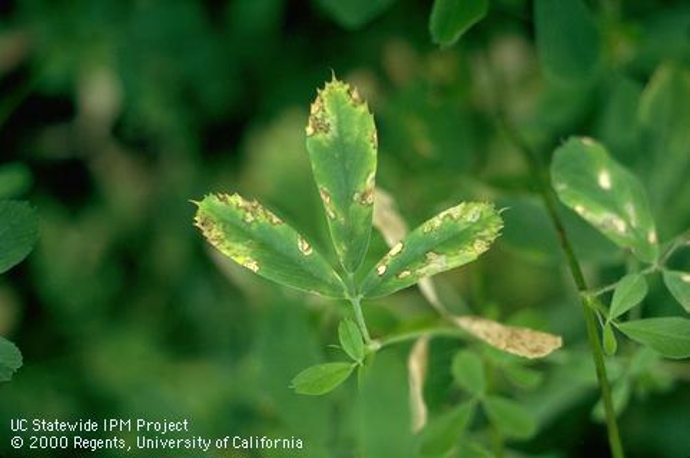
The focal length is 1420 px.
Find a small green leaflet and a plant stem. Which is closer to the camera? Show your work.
Small green leaflet: at (344, 166), depth ≈ 18.1 cm
Plant stem: at (421, 334), depth ≈ 20.5 cm
Compare the depths: 18.1 < 20.5
Closer to the camera: small green leaflet
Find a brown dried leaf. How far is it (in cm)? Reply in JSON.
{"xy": [510, 337], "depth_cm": 19.4}
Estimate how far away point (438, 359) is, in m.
0.22
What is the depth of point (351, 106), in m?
0.18
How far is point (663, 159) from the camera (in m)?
0.26
